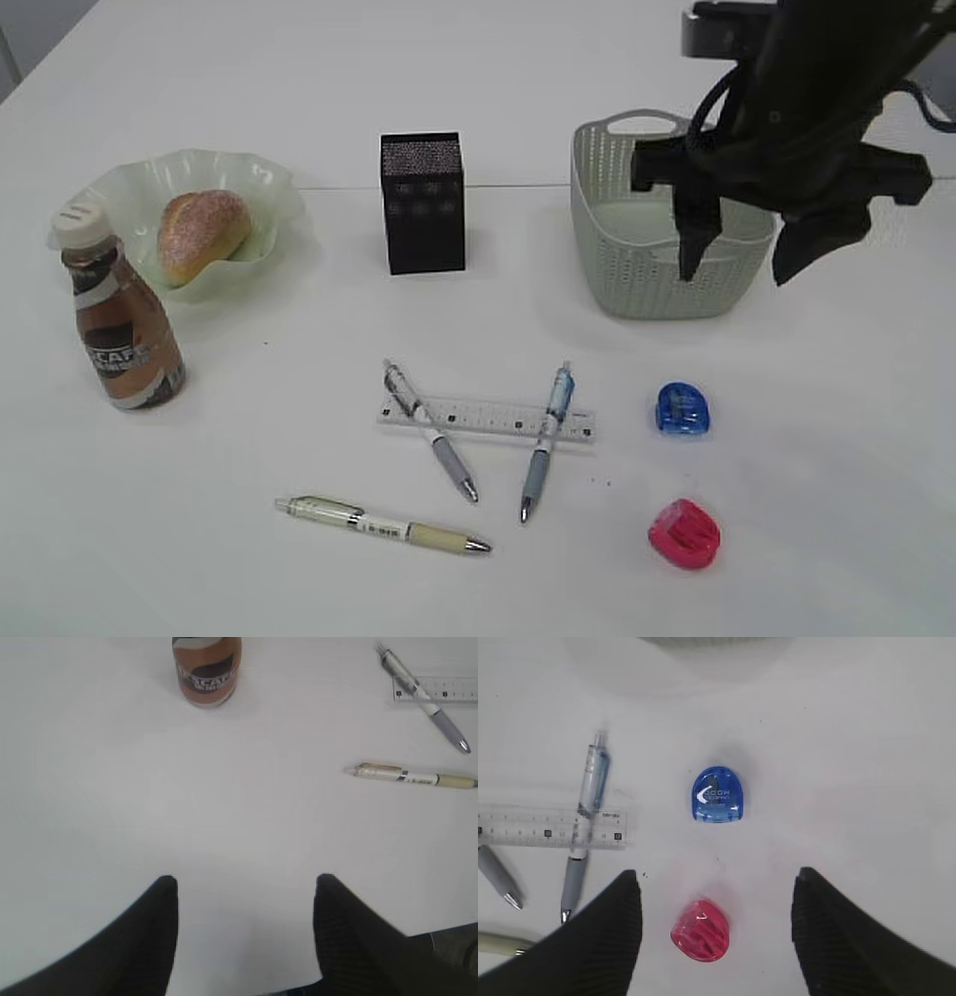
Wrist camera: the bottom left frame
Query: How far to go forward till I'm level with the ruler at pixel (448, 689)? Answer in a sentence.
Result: The forward distance from the fingertips along the gripper's pointing direction to the ruler at pixel (448, 689) is 308 mm.
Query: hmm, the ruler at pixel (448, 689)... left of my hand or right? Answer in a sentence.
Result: Relative to the end effector, the ruler at pixel (448, 689) falls on the right.
